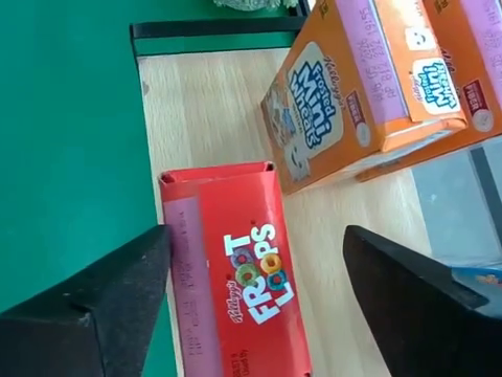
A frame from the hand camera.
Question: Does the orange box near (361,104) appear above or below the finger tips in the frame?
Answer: Above

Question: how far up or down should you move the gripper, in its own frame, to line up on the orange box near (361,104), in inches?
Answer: 1.6 inches up

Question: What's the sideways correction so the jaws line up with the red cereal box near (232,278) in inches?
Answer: 0.4 inches to the left

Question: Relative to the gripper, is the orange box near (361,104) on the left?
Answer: No

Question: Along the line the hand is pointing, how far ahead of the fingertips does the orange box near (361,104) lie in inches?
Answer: Around 1.7 inches

